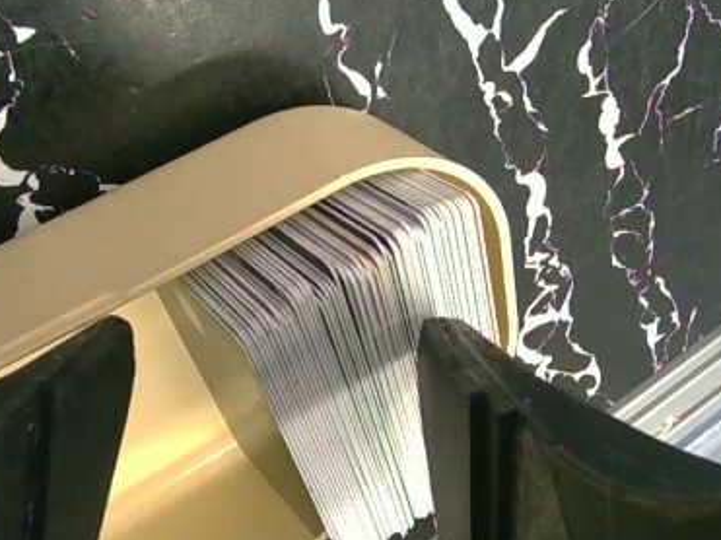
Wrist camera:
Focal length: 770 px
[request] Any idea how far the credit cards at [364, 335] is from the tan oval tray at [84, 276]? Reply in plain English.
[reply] It comes to 5.3 cm.
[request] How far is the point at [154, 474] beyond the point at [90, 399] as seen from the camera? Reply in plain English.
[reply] The point at [154, 474] sits 8.5 cm further back.
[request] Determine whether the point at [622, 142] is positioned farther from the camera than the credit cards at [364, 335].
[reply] yes
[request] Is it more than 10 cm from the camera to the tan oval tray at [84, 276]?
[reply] yes
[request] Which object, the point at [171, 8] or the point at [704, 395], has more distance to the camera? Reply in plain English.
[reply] The point at [704, 395], it's more distant.
